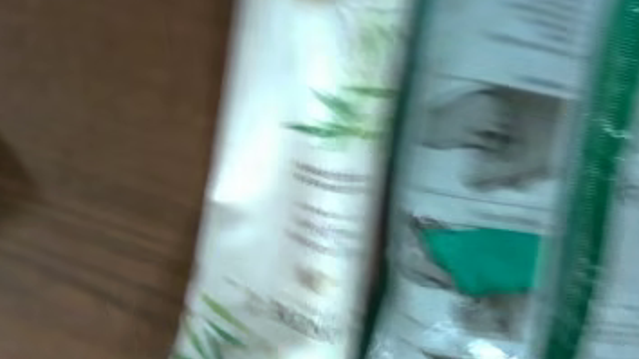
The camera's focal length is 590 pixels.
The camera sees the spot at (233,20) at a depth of 20.8 cm.
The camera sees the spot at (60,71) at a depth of 20.7 cm.
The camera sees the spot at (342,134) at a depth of 18.6 cm.
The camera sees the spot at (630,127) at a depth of 21.5 cm.
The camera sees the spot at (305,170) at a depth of 18.8 cm.
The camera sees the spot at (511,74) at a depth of 20.5 cm.
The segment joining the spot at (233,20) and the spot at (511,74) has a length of 9.9 cm.
